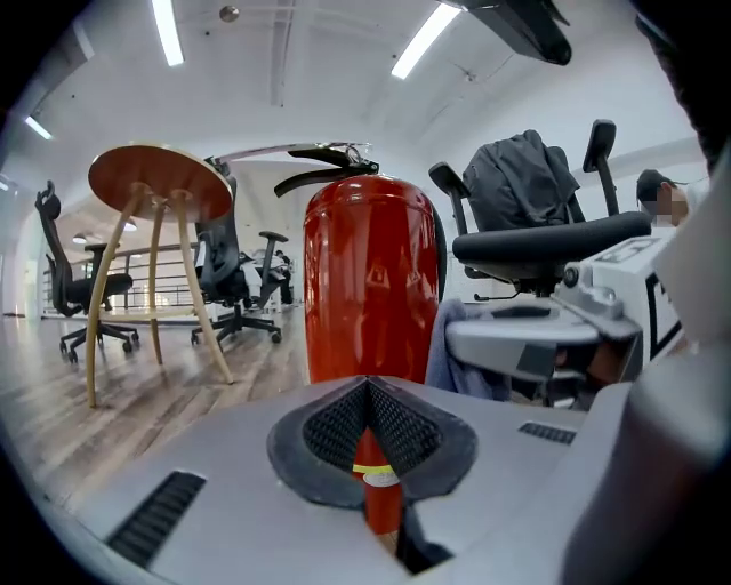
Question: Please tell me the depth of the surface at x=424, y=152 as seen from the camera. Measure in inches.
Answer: 108.2

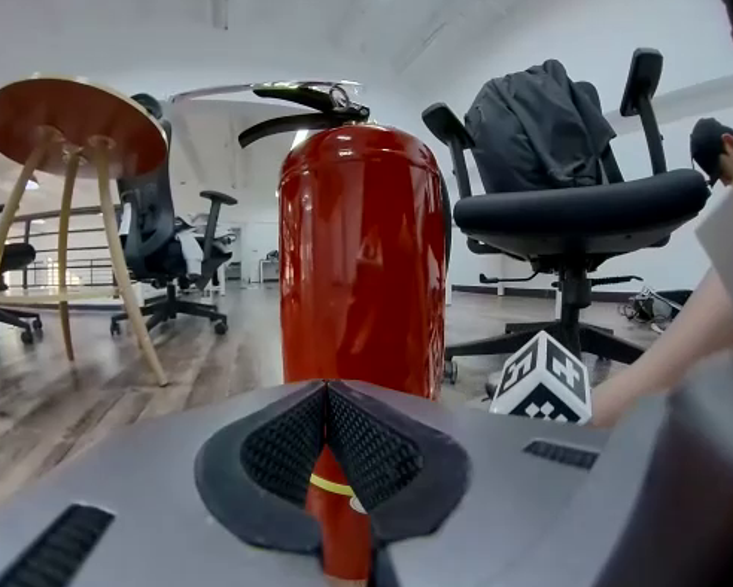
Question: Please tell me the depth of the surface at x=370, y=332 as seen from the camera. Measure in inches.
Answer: 5.2

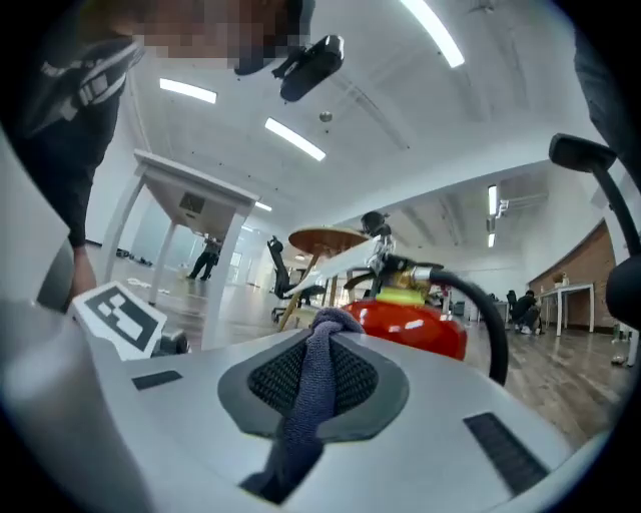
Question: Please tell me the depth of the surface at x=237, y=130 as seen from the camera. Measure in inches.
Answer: 112.1

